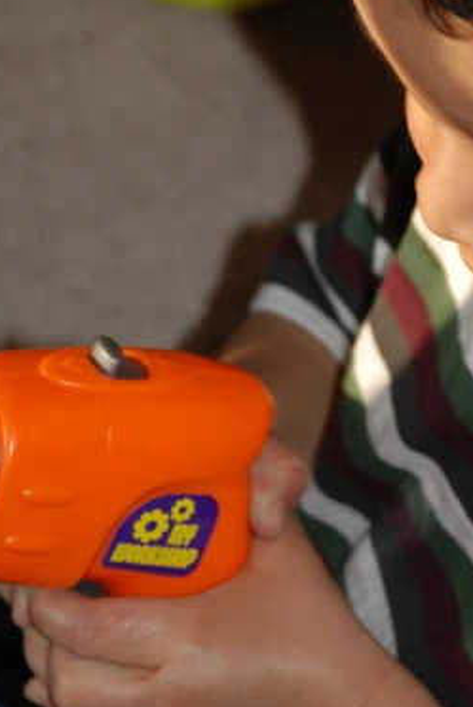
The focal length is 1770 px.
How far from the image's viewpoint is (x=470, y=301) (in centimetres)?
77

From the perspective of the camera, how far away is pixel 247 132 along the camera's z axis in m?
1.54

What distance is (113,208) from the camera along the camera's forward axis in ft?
4.84

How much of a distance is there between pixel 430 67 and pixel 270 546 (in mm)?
251

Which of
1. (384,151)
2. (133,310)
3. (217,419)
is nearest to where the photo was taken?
(217,419)

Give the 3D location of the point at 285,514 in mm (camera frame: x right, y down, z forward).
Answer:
(21, 67, 734)

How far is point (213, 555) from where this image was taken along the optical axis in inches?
27.5

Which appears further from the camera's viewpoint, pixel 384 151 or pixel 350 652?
pixel 384 151

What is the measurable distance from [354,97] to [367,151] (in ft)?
0.22

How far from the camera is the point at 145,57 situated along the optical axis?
62.6 inches

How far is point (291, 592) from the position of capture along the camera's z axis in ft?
2.36

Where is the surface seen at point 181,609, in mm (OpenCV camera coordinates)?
(-22, 103, 710)

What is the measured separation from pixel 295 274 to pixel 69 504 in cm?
32

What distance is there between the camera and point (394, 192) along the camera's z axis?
0.85 metres

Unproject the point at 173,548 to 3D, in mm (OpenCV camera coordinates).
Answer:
(-24, 74, 676)

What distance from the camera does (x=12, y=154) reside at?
1.51 metres

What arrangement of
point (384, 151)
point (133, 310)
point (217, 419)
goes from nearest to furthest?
point (217, 419) < point (384, 151) < point (133, 310)

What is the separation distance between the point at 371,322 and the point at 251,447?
0.17 meters

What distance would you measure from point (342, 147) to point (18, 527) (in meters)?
0.96

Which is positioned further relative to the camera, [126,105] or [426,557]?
[126,105]

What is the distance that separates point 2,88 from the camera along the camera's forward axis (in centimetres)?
156

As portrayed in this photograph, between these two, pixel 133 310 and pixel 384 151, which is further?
pixel 133 310
